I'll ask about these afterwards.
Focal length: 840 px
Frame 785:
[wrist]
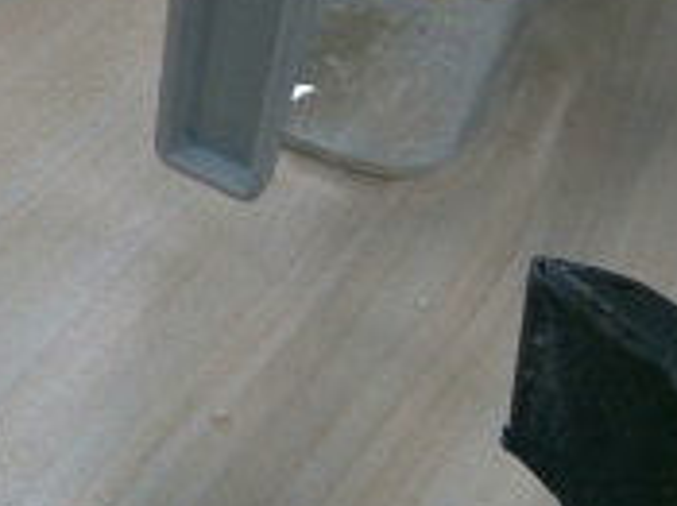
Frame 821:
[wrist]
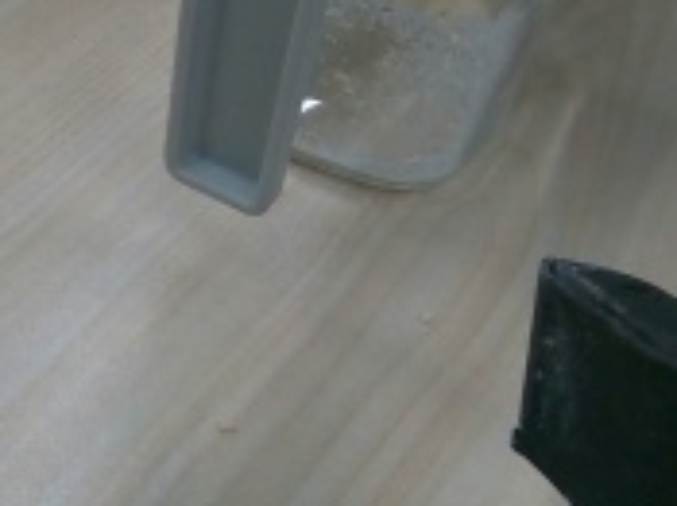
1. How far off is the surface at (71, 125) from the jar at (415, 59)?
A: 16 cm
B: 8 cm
B
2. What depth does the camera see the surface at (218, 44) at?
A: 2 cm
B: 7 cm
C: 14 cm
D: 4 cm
C
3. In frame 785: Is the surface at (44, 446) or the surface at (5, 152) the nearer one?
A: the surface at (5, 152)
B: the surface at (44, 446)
B
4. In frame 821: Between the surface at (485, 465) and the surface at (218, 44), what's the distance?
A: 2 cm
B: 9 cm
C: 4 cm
B
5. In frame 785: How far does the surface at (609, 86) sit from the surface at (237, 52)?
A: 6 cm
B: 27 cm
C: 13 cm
C
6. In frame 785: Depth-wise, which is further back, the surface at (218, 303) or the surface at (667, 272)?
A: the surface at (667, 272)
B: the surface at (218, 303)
A
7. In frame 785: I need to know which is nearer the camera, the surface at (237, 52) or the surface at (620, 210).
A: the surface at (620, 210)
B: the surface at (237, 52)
B
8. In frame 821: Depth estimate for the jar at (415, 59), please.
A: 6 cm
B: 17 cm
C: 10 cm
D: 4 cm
B
